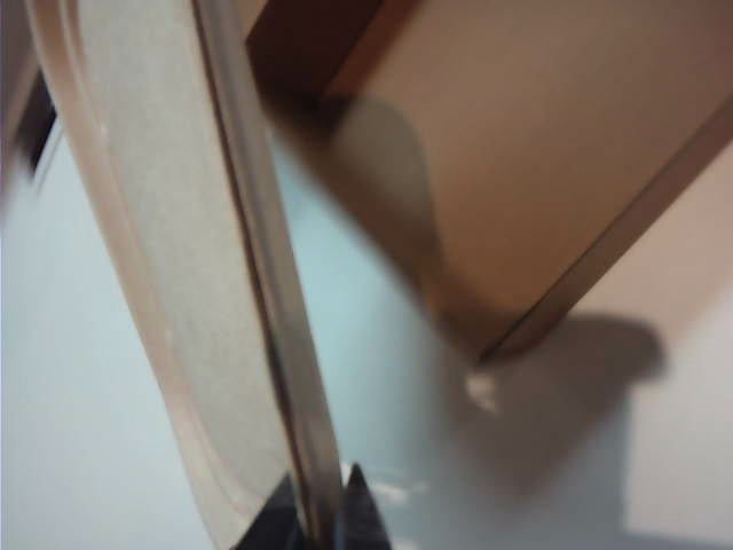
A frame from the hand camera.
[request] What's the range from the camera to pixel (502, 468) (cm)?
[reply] 23.7 centimetres
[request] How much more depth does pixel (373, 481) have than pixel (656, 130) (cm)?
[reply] 6.1 centimetres
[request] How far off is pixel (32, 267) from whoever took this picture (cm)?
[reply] 46.0 centimetres
